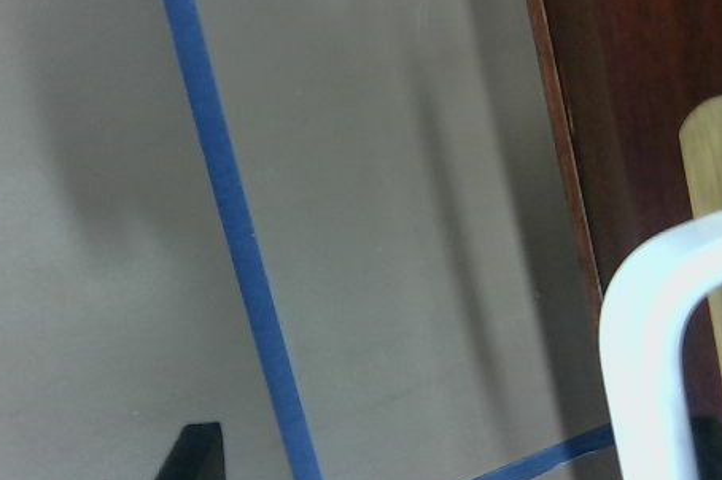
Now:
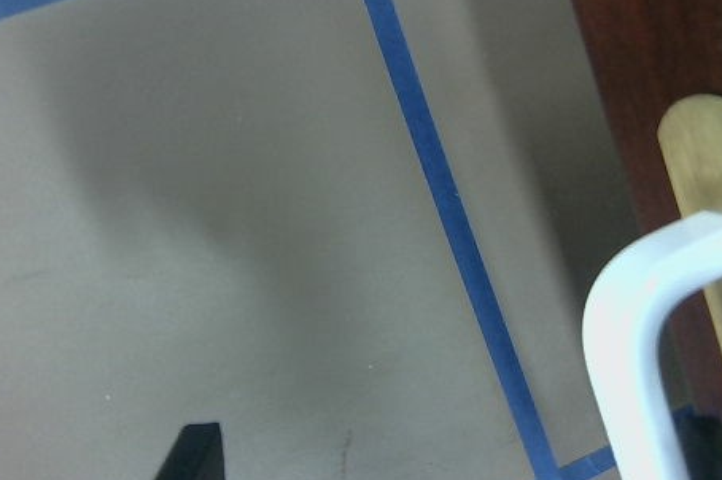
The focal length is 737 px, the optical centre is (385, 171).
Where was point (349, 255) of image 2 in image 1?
[122, 290]
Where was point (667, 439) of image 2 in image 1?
moved
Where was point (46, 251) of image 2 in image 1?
out of view
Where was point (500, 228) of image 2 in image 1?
[297, 274]
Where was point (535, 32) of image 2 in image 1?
[355, 72]
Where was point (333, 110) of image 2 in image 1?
[119, 131]
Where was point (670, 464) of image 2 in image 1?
moved
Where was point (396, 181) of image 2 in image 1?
[185, 215]
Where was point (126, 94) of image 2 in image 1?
out of view
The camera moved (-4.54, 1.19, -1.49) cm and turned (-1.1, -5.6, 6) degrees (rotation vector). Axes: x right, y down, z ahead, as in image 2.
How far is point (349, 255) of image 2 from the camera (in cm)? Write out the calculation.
Same point in image 1: (122, 290)
Lens distortion: small
Corrected for the turn = (122, 290) rotated by (1.1, 5.6, -6) degrees = (214, 295)
Disparity in x = 214 − 349 = -135 px
Pixels from centre = 214 − 385 = -171 px
Depth = (focal length × move right − pixels from centre × move ahead) ÷ disparity = (737 × (-4.54) − (-171) × (-1.49)) ÷ (-135) = (-3345.98 − 254.79) ÷ (-135) = -3600.77 ÷ (-135) = 26.7 cm
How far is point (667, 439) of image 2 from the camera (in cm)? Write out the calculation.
Same point in image 1: it moved, so can't triangulate
Estimated depth ≈ 13.8 cm
